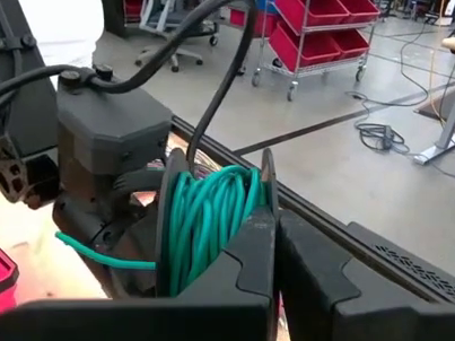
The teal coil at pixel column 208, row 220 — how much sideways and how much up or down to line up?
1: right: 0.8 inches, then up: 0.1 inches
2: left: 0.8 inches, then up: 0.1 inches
2
